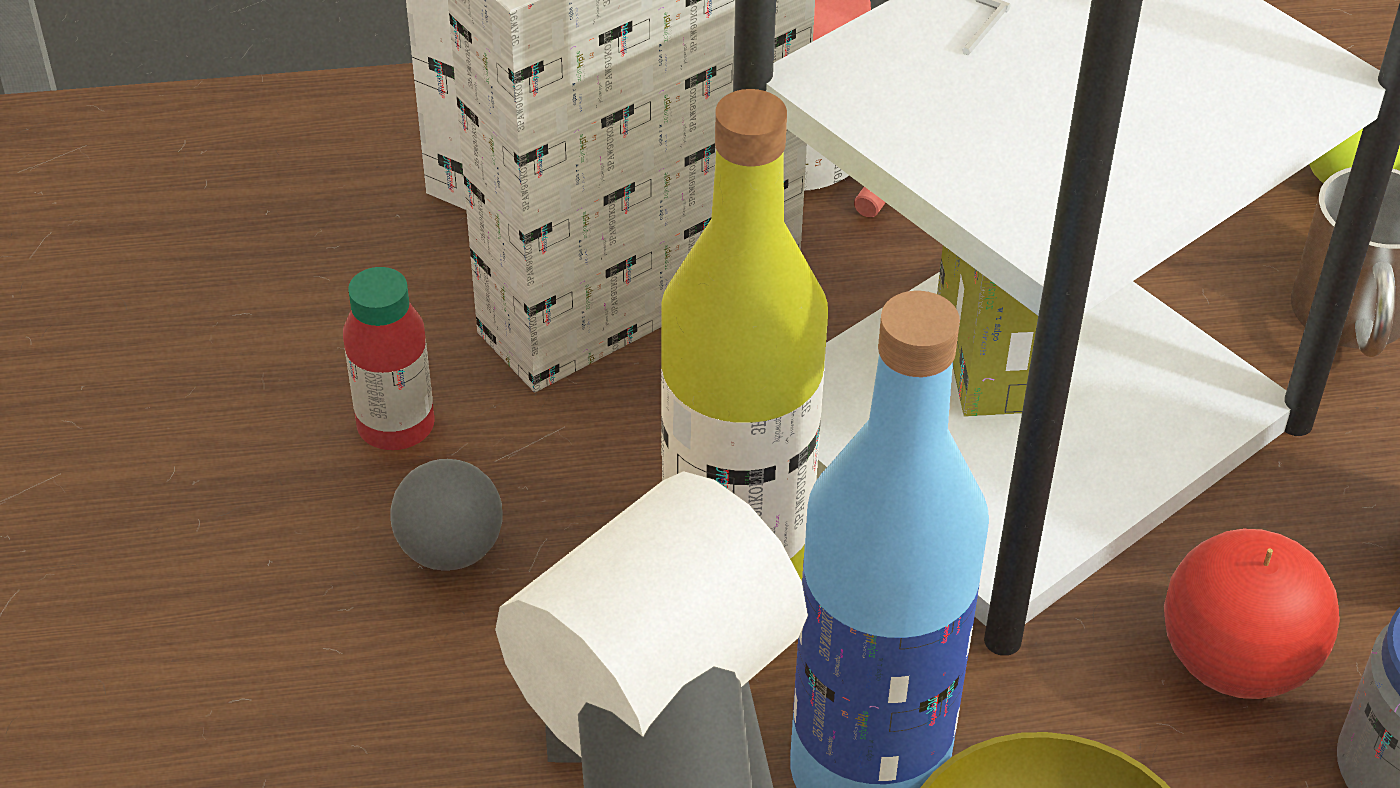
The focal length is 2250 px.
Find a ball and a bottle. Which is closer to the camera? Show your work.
Ball: pixel (446, 514), depth ≈ 111.6 cm
Bottle: pixel (747, 334), depth ≈ 99.2 cm
Depths: 99.2 < 111.6
Closer: bottle
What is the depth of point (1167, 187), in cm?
100.5
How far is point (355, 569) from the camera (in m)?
1.156
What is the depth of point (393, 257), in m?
1.314
